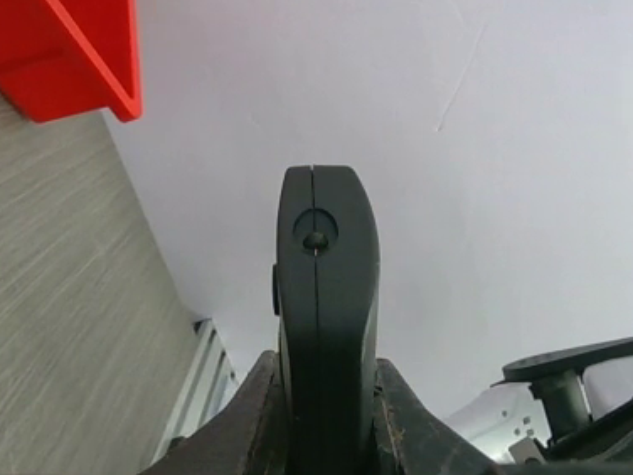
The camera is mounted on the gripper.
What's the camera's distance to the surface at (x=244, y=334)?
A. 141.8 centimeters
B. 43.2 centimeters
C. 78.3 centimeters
C. 78.3 centimeters
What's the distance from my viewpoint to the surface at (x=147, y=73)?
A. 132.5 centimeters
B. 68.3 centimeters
B. 68.3 centimeters
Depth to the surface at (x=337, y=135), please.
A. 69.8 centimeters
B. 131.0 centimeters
A. 69.8 centimeters
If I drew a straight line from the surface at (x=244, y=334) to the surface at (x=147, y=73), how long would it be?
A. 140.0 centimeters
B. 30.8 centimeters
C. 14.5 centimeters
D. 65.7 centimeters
B. 30.8 centimeters
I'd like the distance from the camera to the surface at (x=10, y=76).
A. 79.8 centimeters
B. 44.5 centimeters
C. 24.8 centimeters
B. 44.5 centimeters
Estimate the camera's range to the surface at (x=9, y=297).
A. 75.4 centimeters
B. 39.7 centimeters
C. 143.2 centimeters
B. 39.7 centimeters
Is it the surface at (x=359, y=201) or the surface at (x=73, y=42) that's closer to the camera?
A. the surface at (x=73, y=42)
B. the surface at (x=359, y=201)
B. the surface at (x=359, y=201)
